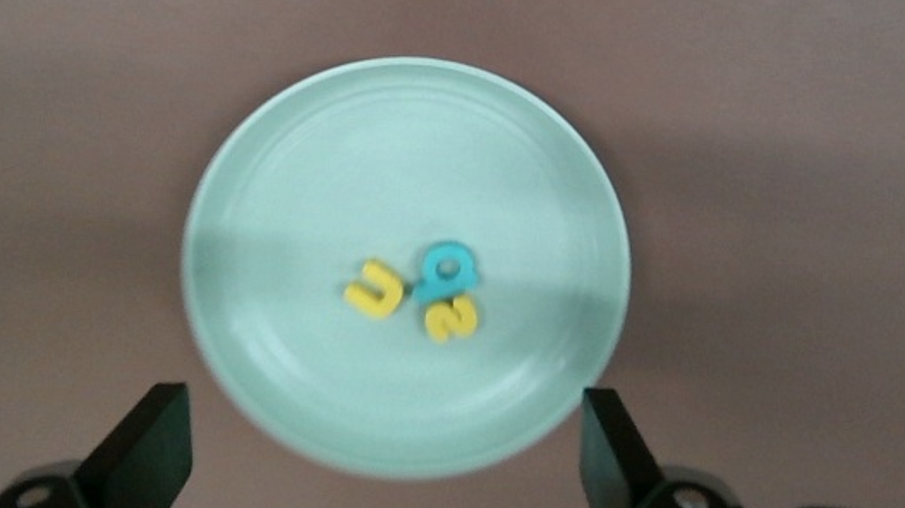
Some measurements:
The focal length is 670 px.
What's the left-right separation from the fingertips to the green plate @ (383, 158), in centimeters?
Left: 1.2 centimeters.
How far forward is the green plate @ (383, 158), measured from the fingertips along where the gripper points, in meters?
About 0.150 meters.
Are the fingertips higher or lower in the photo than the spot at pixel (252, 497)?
Higher.
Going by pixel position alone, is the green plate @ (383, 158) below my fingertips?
No.
